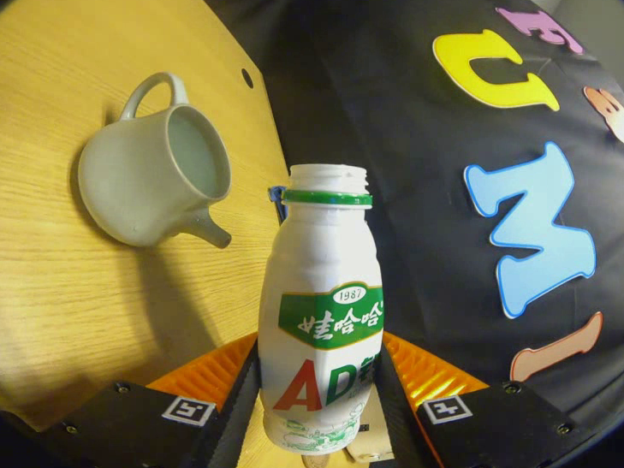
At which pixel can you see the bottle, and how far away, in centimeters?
[323, 290], 9.6 centimeters

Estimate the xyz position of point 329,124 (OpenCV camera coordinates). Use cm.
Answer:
(3.6, -26.3, 53.9)

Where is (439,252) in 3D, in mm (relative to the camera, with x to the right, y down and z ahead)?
(238, 42, 472)

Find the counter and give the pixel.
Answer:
(22, 246)

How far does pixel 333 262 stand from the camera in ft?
0.32

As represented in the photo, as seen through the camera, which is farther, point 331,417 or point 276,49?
point 276,49

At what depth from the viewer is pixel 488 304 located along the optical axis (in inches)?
17.56

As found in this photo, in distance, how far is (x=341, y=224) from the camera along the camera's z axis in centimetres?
10.2

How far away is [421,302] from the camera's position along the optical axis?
484 mm

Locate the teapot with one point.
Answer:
(151,174)

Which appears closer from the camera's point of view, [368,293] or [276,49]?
[368,293]

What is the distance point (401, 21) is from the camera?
47.8 centimetres

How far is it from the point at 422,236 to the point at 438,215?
0.06 m

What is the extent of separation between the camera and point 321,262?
3.87 inches

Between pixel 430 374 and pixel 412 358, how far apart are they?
0.050 ft

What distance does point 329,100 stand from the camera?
0.54 meters

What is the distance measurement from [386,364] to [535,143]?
62.0 cm

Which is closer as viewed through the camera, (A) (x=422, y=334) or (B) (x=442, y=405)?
(B) (x=442, y=405)

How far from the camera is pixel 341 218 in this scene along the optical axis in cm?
10.2

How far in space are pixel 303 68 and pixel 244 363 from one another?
679 millimetres
